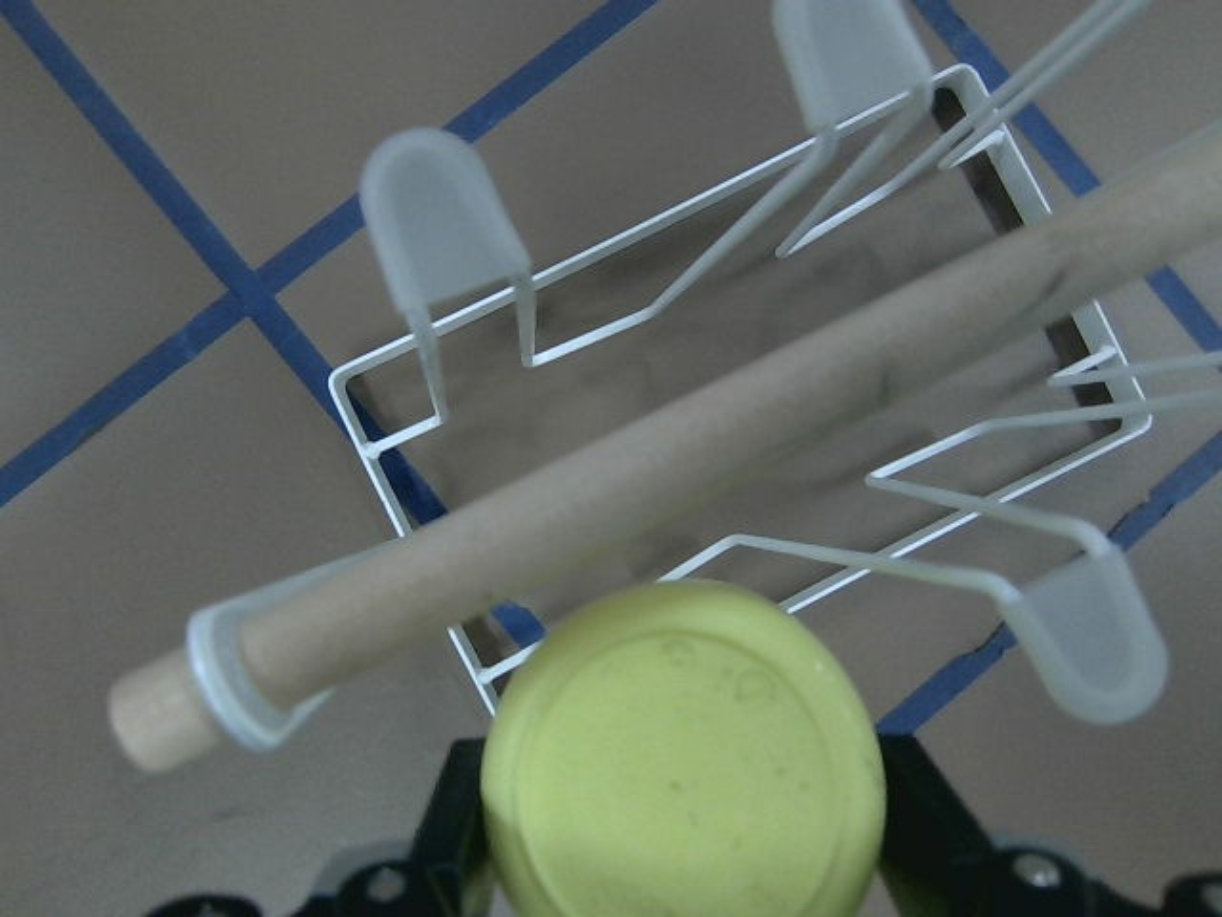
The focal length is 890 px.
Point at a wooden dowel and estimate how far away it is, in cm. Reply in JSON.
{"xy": [764, 392], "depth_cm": 11.1}
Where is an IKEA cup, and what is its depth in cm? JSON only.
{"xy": [682, 755], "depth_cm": 13.1}
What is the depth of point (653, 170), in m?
0.28
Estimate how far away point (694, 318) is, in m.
0.28
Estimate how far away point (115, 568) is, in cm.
27.5
